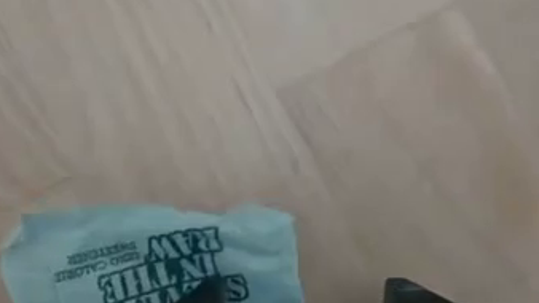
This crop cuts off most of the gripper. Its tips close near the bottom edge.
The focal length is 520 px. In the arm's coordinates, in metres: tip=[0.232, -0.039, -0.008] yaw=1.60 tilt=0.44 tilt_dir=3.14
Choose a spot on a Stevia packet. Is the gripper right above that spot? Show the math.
Stevia packet: pixel (158, 278)
Where the gripper would land: (302, 298)
Error right in the image ≈ -0.031 m
Error up in the image ≈ 0.005 m
Image right, in the arm's axes = (cos(yaw), sin(yaw)) = (cos(1.60), sin(1.60)) = (-0.029, 1.000)
Image up, in the arm's axes = (-sin(yaw), cos(yaw)) = (-1.000, -0.029)
Move = error right × image right + error up × image up = -0.031 × (-0.029, 1.000) + 0.005 × (-1.000, -0.029) = (-0.004, -0.031) m
Goal = tip + move = (0.232, -0.039) + (-0.004, -0.031) = (0.228, -0.070) m
Length of the move = √((-0.004)² + (-0.031)²) = 0.031 m
Lined up (within 0.02 m)? 0.031 ≥ 0.02, so no
